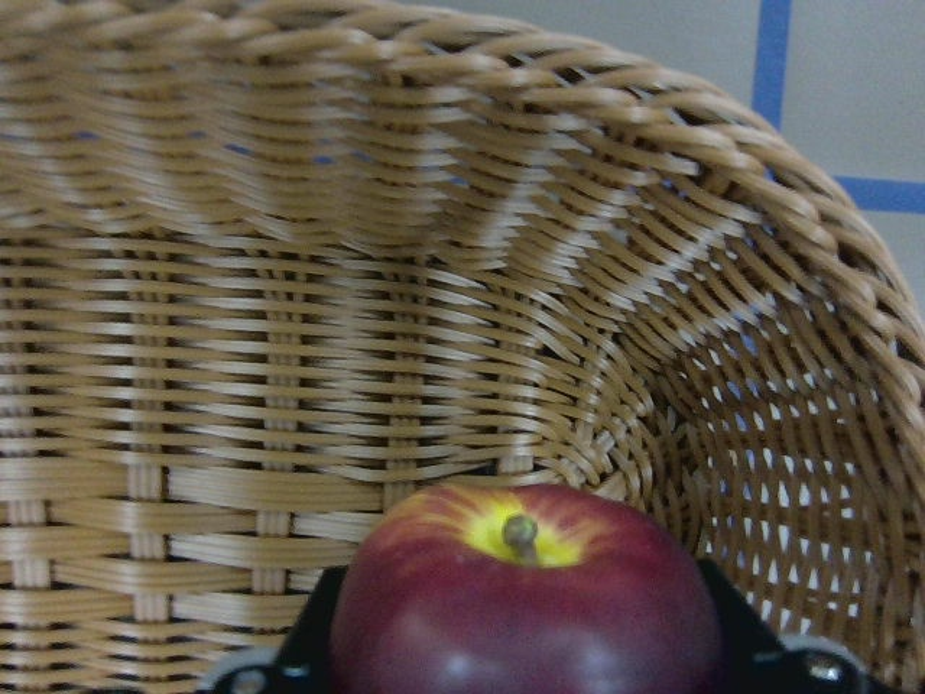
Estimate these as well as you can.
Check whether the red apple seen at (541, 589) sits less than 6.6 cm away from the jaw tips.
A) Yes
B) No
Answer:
A
